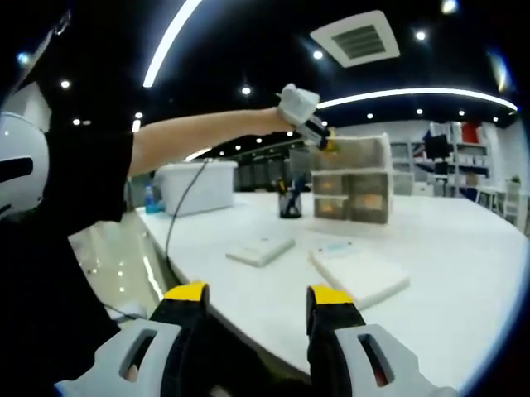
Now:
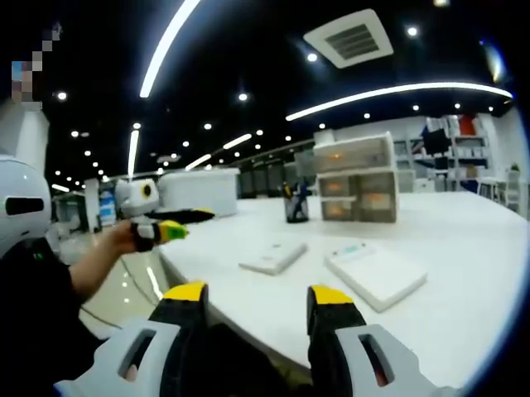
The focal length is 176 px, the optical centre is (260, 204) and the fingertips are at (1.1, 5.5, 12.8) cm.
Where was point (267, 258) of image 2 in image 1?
[253, 250]
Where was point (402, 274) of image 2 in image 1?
[383, 274]
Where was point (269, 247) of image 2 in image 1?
[257, 240]
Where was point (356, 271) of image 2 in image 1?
[339, 268]
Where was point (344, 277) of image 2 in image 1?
[326, 273]
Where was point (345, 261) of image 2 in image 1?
[330, 258]
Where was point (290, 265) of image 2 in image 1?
[275, 259]
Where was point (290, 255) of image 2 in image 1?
[276, 248]
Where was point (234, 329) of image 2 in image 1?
[221, 321]
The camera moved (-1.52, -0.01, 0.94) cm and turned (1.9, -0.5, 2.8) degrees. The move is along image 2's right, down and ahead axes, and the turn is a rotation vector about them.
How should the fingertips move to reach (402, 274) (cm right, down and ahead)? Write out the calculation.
In image 1: (383, 274)
Lens distortion: too large to triangulate
Depth ≈ 14.4 cm
Right of the camera ≈ 16.7 cm
Down from the camera ≈ 8.2 cm
From the fingertips = (right, down, depth) - fingertips = (16.7, 8.2, 14.4) - (1.1, 5.5, 12.8) = (15.6, 2.7, 1.6) cm
Between the fingers? no
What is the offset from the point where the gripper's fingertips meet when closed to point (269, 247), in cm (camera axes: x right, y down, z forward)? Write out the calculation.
In image 1: (257, 240)
Lens distortion: small
With the camera's turn undone = (257, 240) rotated by (-1.9, 0.5, -2.8) degrees = (260, 246)
Disparity in x = 260 - 269 = -9 px, too small to triangulate
Depth ≈ 33.6 cm
Right of the camera ≈ 1.9 cm
Down from the camera ≈ 8.5 cm
From the fingertips = (right, down, depth) - fingertips = (1.9, 8.5, 33.6) - (1.1, 5.5, 12.8) = (0.8, 3.0, 20.8) cm
Between the fingers? no
